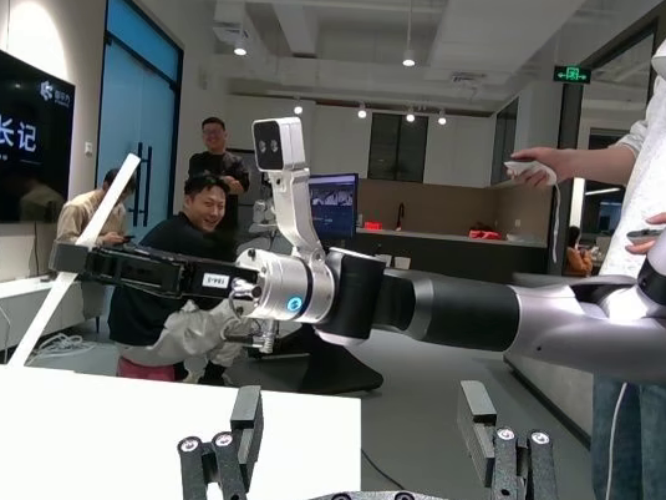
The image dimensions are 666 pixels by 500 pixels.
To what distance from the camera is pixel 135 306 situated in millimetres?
1690

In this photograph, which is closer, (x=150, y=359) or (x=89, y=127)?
(x=150, y=359)

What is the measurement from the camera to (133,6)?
3757 mm

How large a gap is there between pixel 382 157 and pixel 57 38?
385.5 cm

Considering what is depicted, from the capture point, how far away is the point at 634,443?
959 mm

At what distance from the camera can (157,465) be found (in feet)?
2.04

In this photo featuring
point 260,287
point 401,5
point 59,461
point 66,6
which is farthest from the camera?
point 401,5

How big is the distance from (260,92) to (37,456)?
5.81 meters

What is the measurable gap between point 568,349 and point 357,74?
598.6 centimetres

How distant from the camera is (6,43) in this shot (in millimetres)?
2584

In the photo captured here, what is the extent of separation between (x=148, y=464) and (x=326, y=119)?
5.72 metres

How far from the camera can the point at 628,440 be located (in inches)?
38.17

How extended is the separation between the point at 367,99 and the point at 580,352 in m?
5.91

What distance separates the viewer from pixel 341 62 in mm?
5985

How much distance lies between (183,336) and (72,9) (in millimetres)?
2508

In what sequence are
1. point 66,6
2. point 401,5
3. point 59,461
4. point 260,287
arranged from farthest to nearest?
1. point 401,5
2. point 66,6
3. point 59,461
4. point 260,287

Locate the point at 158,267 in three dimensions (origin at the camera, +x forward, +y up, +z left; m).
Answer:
(0.337, -0.012, 0.119)

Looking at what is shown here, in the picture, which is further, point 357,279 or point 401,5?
point 401,5

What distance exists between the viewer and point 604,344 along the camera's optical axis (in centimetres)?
44.0

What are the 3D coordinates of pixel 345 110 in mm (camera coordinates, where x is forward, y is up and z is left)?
(6021, 1711, -156)

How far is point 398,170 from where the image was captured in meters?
6.06

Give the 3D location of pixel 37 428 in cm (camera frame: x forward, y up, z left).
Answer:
(69.8, -25.4, 42.1)

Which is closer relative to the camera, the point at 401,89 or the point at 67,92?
the point at 67,92
